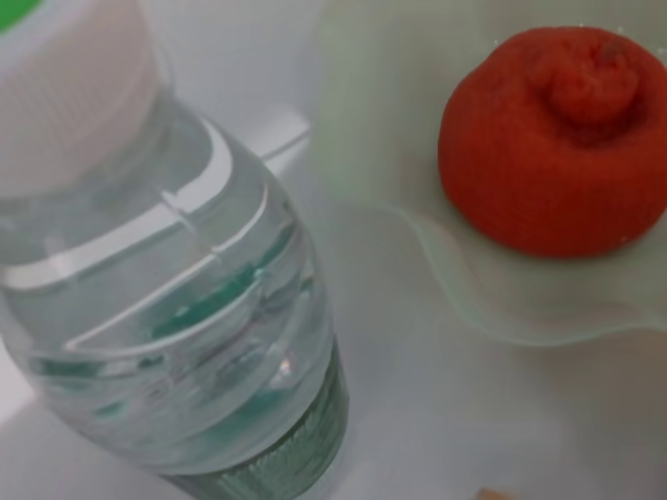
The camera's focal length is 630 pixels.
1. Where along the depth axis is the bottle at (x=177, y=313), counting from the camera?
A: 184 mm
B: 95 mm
B
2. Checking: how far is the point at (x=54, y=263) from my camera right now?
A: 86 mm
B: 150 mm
A
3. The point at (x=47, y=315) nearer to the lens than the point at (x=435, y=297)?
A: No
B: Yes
B
